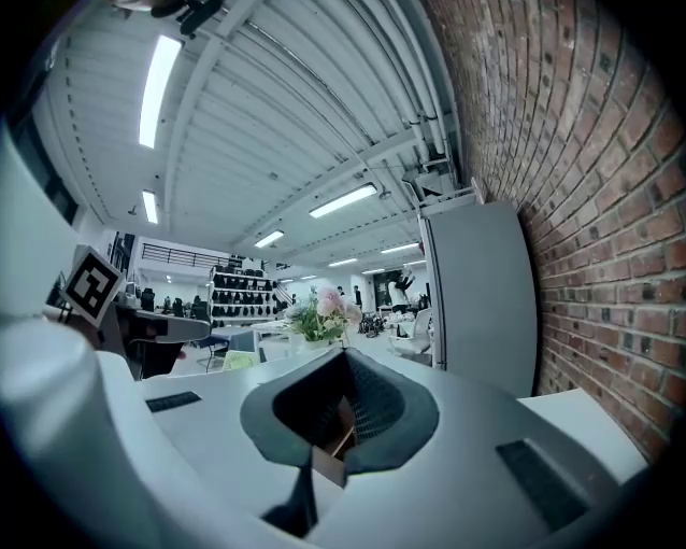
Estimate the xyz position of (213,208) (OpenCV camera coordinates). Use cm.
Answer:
(-256.2, -128.5, 259.1)

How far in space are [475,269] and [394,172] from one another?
210.8cm

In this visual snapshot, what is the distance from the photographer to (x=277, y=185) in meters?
2.345

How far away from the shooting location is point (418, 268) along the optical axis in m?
4.669

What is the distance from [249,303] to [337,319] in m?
4.919

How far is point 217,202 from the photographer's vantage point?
247.0 centimetres

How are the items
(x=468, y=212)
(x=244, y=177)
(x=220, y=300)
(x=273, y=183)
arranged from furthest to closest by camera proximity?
(x=220, y=300), (x=273, y=183), (x=244, y=177), (x=468, y=212)

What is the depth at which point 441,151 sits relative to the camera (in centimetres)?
128.2

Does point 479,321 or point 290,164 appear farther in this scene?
point 290,164

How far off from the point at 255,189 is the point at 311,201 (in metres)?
0.997

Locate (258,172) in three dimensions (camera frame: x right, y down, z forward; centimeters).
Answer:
(-124.3, -148.0, 199.9)

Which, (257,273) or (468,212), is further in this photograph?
(257,273)

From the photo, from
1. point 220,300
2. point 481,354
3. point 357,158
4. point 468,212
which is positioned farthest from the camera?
point 220,300

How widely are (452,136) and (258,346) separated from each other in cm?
332.2

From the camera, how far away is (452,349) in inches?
28.15

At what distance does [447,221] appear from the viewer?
0.785 metres

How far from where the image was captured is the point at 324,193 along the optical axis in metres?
2.600

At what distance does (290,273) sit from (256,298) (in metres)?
1.344

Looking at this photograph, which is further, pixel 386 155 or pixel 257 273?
pixel 257 273

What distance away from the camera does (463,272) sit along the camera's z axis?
72.3 centimetres

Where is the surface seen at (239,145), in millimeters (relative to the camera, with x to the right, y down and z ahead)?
(-1284, -1567, 1481)

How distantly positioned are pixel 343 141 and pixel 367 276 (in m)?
3.562

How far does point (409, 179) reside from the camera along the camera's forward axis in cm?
198.6
